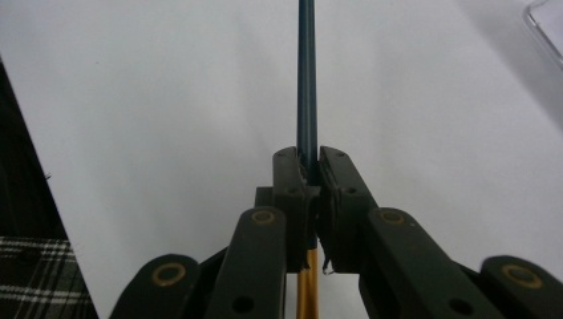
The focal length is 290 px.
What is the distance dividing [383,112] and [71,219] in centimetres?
19.8

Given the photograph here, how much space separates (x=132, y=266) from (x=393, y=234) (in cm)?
15.7

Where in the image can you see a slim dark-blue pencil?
[306, 80]

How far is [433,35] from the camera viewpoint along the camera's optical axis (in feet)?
0.57

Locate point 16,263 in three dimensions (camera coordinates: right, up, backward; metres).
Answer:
(-0.172, -0.068, -0.187)

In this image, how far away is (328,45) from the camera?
0.18 meters

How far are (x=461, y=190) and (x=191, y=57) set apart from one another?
7.02 inches

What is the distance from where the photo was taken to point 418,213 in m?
0.16

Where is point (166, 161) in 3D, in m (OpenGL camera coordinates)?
(-0.069, -0.001, -0.174)

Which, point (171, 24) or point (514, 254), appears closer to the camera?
point (514, 254)

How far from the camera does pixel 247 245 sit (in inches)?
2.45

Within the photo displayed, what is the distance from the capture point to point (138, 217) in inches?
6.72

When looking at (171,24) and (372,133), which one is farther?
(171,24)

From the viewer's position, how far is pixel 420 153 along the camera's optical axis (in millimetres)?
163

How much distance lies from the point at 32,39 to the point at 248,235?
0.23 meters

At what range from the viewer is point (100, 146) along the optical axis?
0.590 ft

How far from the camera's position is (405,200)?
0.16 metres

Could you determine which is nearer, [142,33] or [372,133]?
[372,133]
